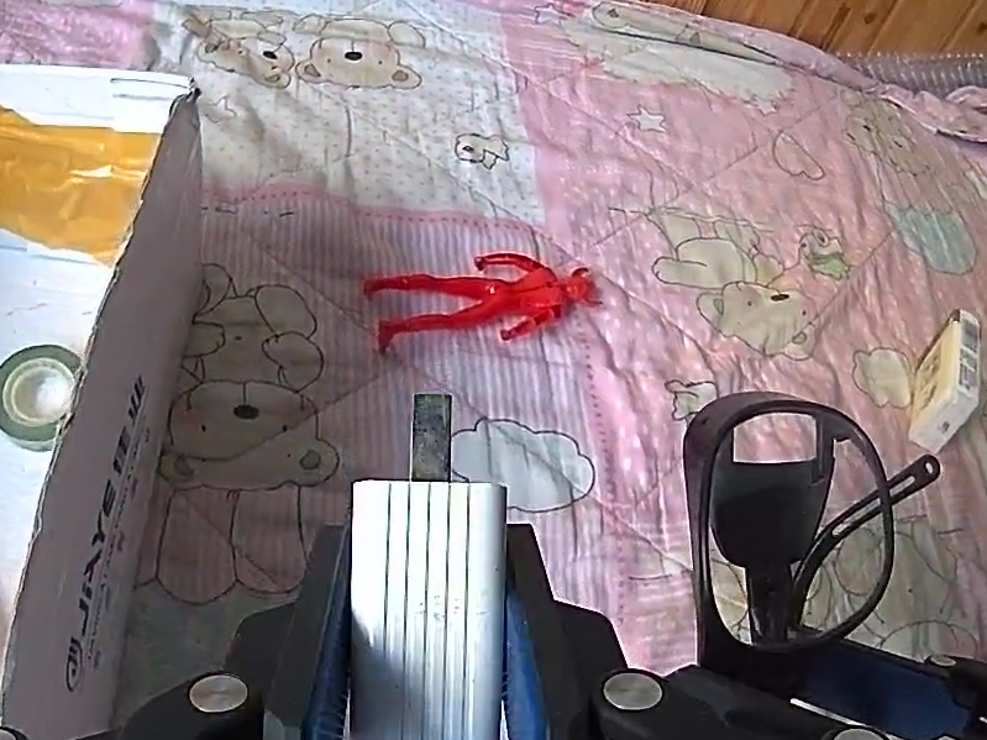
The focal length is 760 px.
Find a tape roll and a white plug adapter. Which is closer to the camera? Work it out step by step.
Tape roll: pixel (33, 384), depth ≈ 30.7 cm
White plug adapter: pixel (425, 619), depth ≈ 10.1 cm
Depths: 10.1 < 30.7
Closer to the camera: white plug adapter
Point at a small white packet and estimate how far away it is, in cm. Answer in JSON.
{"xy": [948, 378], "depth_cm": 36.6}
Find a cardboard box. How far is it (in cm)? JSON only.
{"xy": [108, 488], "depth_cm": 22.0}
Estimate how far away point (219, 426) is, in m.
0.322
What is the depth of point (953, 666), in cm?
13.7
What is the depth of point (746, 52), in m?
0.579
